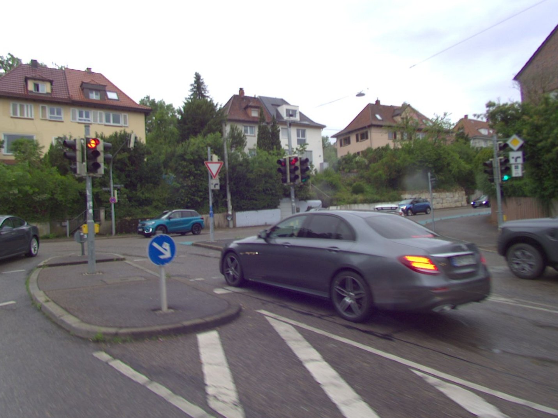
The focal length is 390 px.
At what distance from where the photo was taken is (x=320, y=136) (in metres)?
54.7

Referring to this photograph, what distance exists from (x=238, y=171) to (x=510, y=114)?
2201 centimetres

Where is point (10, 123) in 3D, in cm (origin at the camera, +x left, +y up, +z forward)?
(2408, 747, 3308)

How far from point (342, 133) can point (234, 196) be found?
3567cm

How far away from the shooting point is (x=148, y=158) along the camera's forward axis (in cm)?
3094

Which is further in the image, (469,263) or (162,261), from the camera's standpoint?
(162,261)

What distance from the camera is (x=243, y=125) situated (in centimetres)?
4810

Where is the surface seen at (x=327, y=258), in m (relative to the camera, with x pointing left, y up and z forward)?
(-0.66, -0.67, 5.48)

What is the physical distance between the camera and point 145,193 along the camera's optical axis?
31056 mm

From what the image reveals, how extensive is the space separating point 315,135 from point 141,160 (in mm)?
29154

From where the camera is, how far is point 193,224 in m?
23.8

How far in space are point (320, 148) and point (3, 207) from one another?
3953 cm

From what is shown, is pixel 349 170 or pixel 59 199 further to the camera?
pixel 349 170

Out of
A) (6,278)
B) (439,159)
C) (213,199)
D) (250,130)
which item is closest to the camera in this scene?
(6,278)

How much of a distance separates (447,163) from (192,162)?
1349 inches

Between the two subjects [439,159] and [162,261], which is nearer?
[162,261]

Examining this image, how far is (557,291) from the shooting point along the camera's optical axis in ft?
26.5

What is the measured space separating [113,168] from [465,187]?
162ft

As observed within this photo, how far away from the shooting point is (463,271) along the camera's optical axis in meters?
4.87

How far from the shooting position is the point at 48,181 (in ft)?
84.1

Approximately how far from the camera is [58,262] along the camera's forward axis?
10.7m

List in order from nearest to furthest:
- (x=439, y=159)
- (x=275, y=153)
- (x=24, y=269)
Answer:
1. (x=24, y=269)
2. (x=275, y=153)
3. (x=439, y=159)

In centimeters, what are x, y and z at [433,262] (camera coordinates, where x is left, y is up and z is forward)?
(-181, -61, 472)
